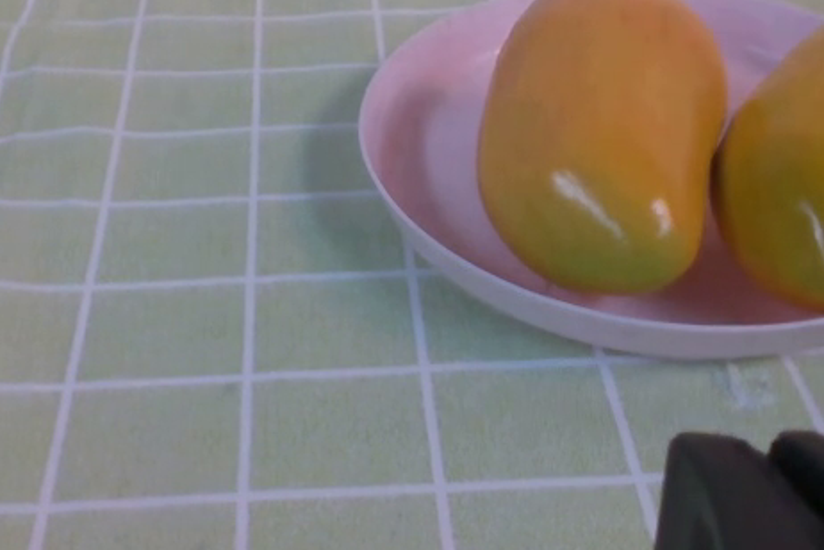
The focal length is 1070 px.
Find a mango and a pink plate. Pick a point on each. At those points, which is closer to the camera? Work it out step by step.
Mango: at (605, 97), depth ≈ 28.1 cm
Pink plate: at (423, 100), depth ≈ 37.7 cm
Depths: 28.1 < 37.7
Closer: mango
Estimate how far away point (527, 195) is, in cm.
27.9
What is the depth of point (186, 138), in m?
0.376
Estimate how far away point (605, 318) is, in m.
0.272
